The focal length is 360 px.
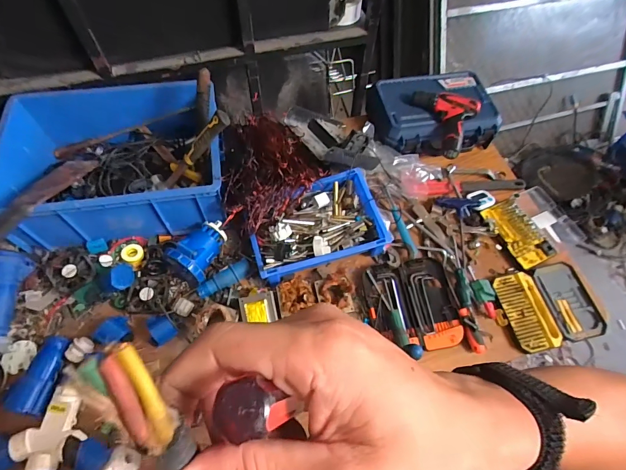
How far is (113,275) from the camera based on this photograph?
0.76 metres

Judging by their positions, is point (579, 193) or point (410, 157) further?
point (579, 193)

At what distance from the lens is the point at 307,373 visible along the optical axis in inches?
4.56

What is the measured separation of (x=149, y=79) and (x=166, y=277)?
550 millimetres

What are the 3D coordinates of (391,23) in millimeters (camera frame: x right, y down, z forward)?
(409, -1094, 1851)

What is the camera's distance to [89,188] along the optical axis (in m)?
0.89

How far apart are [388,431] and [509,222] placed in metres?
1.01

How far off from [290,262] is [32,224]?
0.62 metres

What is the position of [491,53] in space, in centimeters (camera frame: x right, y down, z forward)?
(90.5, -91.6, 179.7)

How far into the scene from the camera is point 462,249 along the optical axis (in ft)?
3.02

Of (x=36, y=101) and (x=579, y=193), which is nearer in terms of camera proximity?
(x=36, y=101)

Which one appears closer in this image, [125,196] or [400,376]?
[400,376]

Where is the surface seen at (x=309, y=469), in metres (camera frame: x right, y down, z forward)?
(-0.001, 0.075, 0.114)

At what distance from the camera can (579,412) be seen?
0.16 metres

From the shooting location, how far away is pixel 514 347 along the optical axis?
0.83m

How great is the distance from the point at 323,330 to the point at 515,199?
3.418ft

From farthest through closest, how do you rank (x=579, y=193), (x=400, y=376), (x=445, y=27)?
(x=579, y=193) → (x=445, y=27) → (x=400, y=376)

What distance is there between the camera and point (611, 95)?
7.041ft

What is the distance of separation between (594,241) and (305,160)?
195.0 cm

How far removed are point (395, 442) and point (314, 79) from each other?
58.86 inches

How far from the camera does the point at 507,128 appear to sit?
6.642 ft

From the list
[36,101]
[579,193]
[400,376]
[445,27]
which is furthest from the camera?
[579,193]

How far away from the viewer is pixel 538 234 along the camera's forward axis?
0.96 meters
